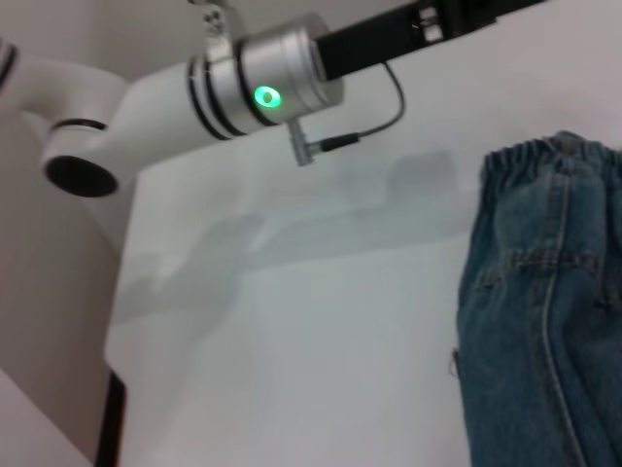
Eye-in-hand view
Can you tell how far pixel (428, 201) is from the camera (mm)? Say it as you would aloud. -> four hundred thirty-three millimetres
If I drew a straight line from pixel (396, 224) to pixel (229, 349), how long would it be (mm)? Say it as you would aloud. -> one hundred forty-seven millimetres
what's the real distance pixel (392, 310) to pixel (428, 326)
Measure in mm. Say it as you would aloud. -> twenty-six millimetres
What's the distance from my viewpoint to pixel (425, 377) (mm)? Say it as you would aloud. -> three hundred fifteen millimetres
